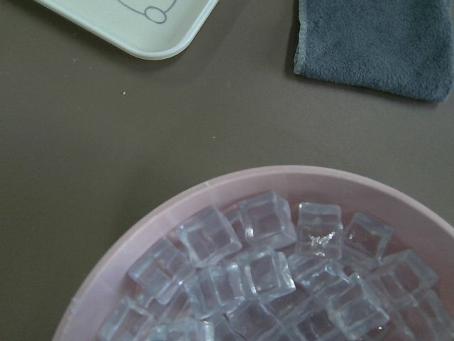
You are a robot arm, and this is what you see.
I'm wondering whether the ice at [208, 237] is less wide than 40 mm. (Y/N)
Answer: Y.
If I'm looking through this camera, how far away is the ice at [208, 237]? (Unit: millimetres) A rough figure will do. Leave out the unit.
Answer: 164
